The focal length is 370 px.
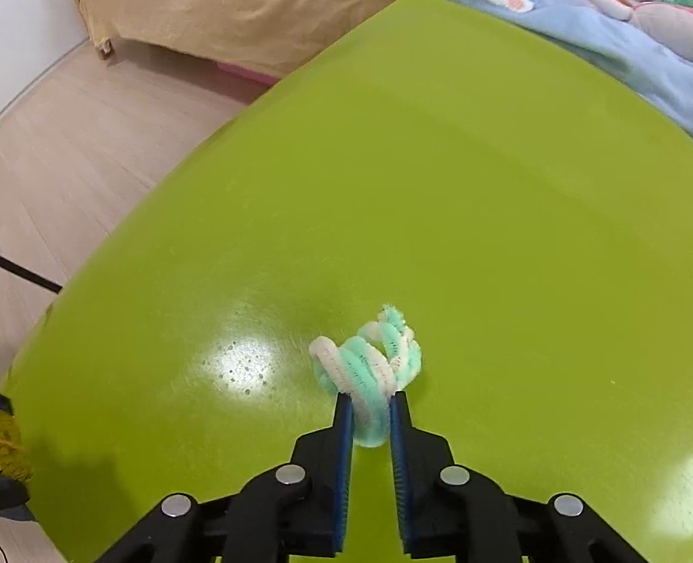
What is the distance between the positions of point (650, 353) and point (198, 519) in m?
0.22

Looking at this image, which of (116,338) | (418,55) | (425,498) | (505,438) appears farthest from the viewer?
(418,55)

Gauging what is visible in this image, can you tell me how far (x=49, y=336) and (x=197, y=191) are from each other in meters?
0.13

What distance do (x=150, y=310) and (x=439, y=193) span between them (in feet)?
0.54

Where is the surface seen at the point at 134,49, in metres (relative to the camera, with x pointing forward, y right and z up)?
(1.060, -0.833, 0.920)

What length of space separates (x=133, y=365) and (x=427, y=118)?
8.89 inches

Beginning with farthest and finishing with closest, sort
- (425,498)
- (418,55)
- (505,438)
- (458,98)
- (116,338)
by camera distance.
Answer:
(418,55)
(458,98)
(116,338)
(505,438)
(425,498)

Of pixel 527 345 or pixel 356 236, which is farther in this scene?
pixel 356 236

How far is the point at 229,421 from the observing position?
0.14m

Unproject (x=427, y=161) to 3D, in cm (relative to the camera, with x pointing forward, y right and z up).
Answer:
(20.8, 4.7, 7.2)

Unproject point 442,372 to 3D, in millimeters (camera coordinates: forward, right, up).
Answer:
(154, 42, -39)

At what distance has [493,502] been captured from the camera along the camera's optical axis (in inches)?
2.47

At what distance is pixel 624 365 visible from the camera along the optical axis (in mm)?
151

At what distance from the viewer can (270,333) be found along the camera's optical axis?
6.40 inches

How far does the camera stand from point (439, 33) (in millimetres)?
287

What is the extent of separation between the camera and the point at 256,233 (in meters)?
0.19

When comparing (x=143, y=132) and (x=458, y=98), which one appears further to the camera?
(x=143, y=132)

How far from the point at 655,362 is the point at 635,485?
70 mm

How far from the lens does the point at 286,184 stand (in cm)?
20.1

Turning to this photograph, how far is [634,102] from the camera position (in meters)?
0.26

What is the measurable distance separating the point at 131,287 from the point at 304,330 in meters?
0.10

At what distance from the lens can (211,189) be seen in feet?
0.66
